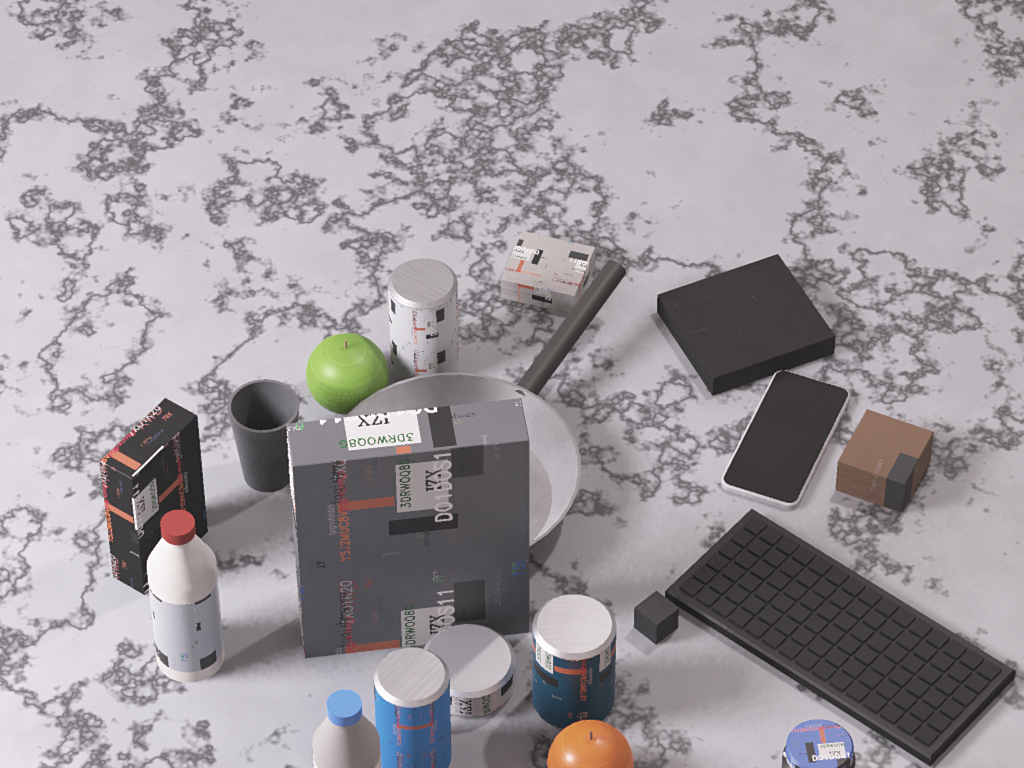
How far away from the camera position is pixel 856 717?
12.078 feet

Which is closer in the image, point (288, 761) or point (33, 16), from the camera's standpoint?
point (288, 761)

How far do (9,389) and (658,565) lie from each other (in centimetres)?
65.8

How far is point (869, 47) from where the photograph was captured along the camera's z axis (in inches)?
168.39

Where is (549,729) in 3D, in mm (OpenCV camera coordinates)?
(34, 309, 3680)

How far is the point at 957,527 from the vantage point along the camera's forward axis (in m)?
3.838

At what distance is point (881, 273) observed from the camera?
159.78 inches

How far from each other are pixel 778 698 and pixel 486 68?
0.866 metres

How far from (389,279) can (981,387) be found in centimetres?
58.0

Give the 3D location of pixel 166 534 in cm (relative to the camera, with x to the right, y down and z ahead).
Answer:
(-30.2, 13.1, 359.3)

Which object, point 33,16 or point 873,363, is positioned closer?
point 873,363

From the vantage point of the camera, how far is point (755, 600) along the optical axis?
12.328 ft

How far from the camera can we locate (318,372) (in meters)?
3.892

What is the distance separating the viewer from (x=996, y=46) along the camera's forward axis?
14.034 feet

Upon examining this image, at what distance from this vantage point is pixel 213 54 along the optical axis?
4273 millimetres

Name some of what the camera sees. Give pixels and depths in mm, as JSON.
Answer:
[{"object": "box", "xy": [410, 525], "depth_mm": 3618}, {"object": "can", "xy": [413, 709], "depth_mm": 3551}]

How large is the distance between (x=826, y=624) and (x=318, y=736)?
20.18 inches

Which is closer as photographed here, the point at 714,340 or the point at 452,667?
the point at 452,667
